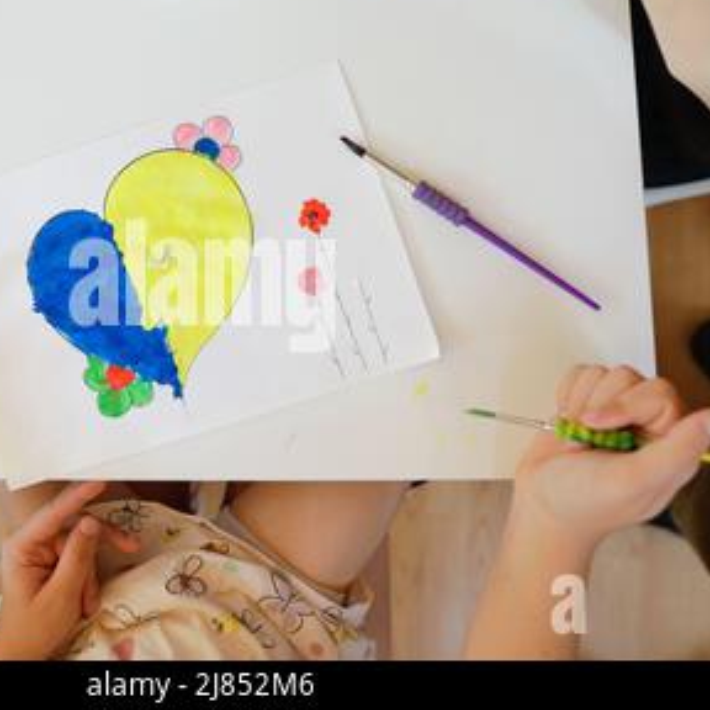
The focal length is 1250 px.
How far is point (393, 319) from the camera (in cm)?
82.9
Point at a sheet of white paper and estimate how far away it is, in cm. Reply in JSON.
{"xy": [260, 311], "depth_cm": 83.8}
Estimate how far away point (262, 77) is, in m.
0.85
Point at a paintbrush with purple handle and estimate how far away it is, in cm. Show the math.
Pixel: (469, 223)
Opposite edges: (341, 139), (600, 309)
Span in the image = sqrt((600 - 341)**2 + (309 - 139)**2) = 310 px
True span ~ 20.3 cm
Depth = focal length * true span / span in the image = 1250 * 20.3 / 310 = 81.9 cm
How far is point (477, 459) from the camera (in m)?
0.82
